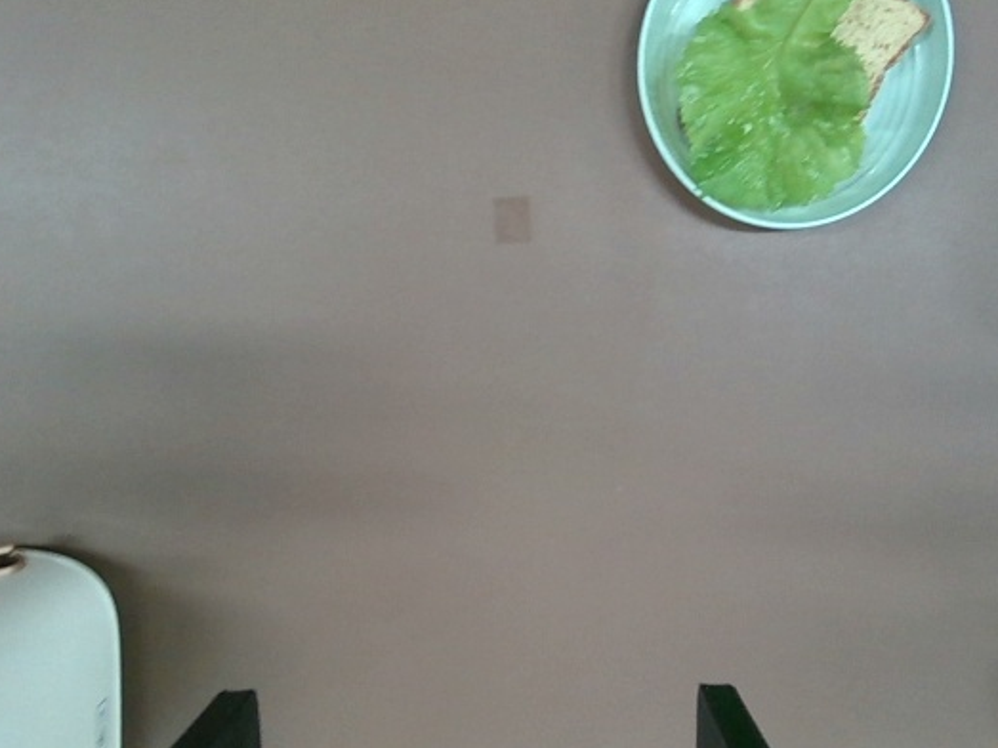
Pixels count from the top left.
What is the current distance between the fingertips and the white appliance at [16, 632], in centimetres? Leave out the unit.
41.3
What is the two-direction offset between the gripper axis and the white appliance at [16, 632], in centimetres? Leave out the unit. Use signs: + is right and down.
-30.0, 8.9
